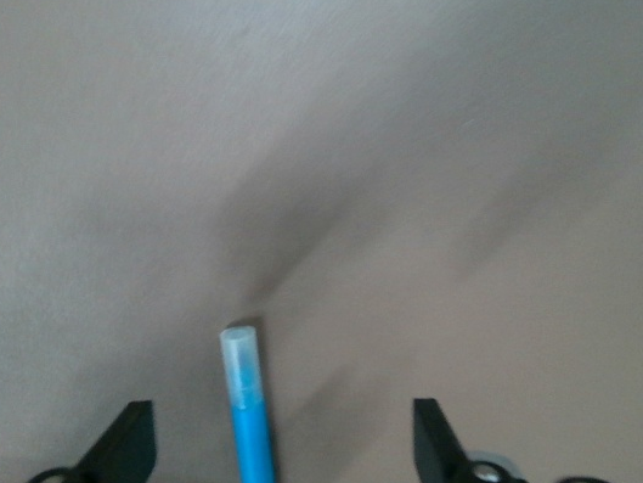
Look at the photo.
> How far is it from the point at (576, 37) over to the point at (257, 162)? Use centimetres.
It's about 14.6 cm.
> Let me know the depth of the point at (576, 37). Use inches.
About 7.9 in from the camera.
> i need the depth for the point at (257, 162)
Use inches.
7.7 in or so.
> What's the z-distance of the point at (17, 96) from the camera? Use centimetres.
Approximately 17.8 cm.
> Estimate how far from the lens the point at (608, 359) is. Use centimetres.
24.5 cm, roughly.
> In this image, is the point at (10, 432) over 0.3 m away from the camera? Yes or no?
No.
